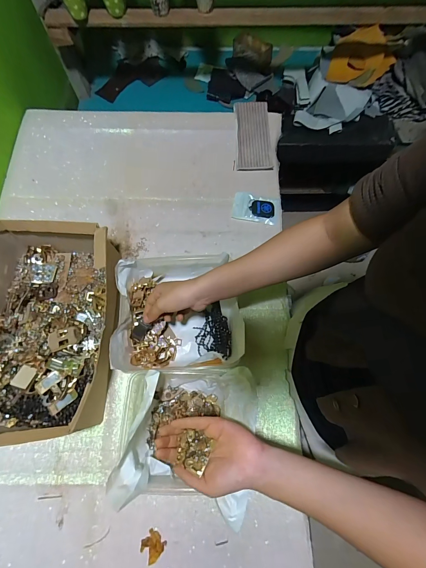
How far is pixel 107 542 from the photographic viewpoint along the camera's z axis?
426 millimetres

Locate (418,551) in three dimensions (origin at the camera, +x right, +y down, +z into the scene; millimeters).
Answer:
(193, 251, 269)

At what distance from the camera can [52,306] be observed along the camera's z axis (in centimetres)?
52.4

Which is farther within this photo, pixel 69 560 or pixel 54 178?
pixel 54 178

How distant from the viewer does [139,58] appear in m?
0.93

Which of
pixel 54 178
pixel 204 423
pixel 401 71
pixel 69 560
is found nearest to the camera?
pixel 204 423

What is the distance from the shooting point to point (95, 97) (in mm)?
876

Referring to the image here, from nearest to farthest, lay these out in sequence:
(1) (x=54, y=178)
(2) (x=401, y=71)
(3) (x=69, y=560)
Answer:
(3) (x=69, y=560), (1) (x=54, y=178), (2) (x=401, y=71)

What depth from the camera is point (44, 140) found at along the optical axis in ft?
2.12

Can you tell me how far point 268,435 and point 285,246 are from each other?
31.7 centimetres

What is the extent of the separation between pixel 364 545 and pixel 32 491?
46.7 centimetres

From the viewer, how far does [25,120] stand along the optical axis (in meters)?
0.66

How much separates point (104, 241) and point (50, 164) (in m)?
0.32

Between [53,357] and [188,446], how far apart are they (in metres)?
0.26

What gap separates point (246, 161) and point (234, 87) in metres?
0.38

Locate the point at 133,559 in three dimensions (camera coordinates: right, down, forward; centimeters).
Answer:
(-11.6, 40.5, 42.1)

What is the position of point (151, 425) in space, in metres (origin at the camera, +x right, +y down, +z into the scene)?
(-0.101, 0.232, 0.472)

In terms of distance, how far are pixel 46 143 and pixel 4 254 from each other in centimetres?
28.0

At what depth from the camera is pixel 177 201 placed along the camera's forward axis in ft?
2.06

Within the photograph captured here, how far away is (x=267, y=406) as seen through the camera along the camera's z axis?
0.50 metres

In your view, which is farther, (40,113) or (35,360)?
(40,113)

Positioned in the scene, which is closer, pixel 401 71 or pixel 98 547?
pixel 98 547

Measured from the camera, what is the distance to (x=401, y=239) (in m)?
0.23
